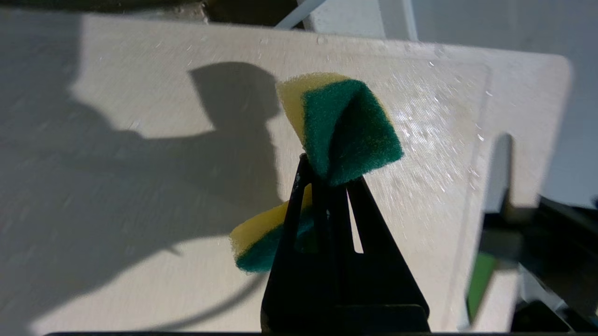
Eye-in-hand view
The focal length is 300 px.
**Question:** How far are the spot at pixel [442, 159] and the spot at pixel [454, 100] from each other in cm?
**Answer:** 4.0

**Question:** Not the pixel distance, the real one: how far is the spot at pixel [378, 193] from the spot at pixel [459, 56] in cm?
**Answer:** 10.2

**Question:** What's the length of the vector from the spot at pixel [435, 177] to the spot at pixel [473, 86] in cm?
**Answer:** 6.5

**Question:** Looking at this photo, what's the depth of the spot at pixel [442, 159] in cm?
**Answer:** 20.8

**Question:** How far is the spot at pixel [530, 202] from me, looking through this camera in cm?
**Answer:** 21.9

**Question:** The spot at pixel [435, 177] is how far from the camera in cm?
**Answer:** 21.1

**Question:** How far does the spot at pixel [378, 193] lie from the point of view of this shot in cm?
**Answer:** 20.9

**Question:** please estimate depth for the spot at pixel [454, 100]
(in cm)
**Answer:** 20.0

